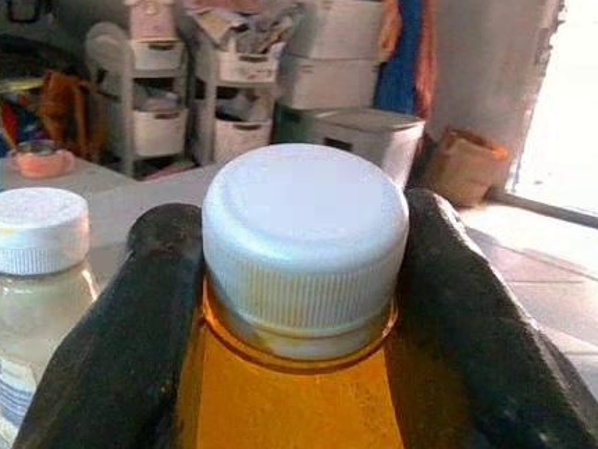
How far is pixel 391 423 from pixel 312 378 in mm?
18

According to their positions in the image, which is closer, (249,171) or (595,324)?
(249,171)

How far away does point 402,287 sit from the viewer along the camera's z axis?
0.078 meters

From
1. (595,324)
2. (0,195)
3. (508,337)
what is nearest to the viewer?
(508,337)

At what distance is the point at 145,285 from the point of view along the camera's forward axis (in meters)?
0.066

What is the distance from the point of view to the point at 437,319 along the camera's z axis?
0.068 m

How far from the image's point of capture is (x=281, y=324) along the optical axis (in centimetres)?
7.1

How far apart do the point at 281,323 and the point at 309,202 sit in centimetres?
1.6

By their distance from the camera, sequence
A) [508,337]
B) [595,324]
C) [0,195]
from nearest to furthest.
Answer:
1. [508,337]
2. [0,195]
3. [595,324]

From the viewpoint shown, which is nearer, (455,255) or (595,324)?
(455,255)

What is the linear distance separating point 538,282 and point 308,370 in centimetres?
51.2

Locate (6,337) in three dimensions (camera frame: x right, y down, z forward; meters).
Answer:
(-0.107, 0.041, 0.199)

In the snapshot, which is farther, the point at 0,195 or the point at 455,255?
the point at 0,195

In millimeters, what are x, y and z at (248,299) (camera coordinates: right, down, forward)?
(-7, 9, 71)

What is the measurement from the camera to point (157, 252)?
2.85 inches

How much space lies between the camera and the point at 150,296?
6.5cm

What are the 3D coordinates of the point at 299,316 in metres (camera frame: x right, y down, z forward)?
(0.000, 0.011, 0.070)

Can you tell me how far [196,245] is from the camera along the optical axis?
0.075 metres

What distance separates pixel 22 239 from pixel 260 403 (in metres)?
0.140

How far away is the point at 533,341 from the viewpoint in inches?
2.56

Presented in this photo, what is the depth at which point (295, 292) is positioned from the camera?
0.225ft

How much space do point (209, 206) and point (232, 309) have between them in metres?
0.014
